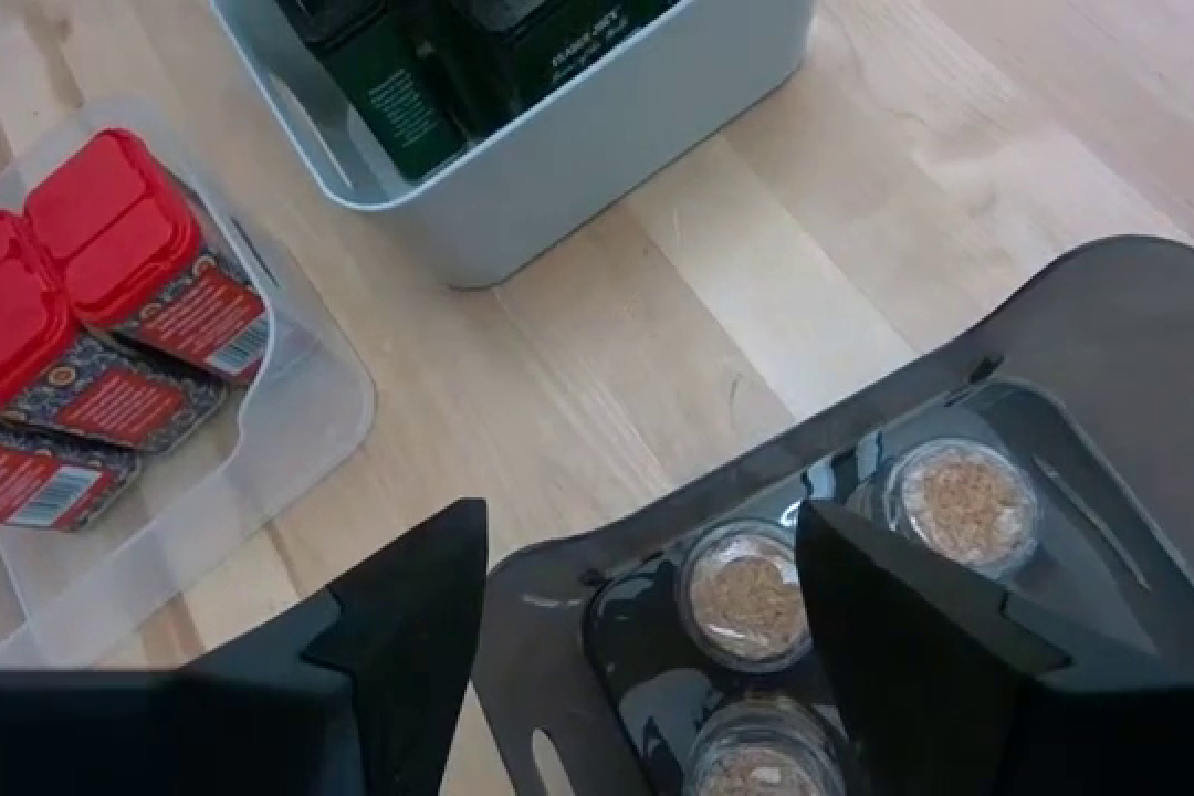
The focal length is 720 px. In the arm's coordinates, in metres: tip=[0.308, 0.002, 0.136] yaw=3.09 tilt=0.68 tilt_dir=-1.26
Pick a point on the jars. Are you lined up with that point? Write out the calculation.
Jars: at (741, 593)
Going straight down, the gripper lands at: (713, 562)
Error right in the image ≈ 0.007 m
Error up in the image ≈ -0.009 m
Image right, in the arm's axes = (cos(yaw), sin(yaw)) = (cos(3.09), sin(3.09)) = (-0.999, 0.052)
Image up, in the arm's axes = (-sin(yaw), cos(yaw)) = (-0.052, -0.999)
Move = error right × image right + error up × image up = 0.007 × (-0.999, 0.052) + (-0.009) × (-0.052, -0.999) = (-0.007, 0.009) m
Target = tip + move = (0.308, 0.002) + (-0.007, 0.009) = (0.301, 0.011) m
Distance to move = √((-0.007)² + 0.009²) = 0.011 m
Lined up (within 0.02 m)? 0.011 < 0.02, so yes
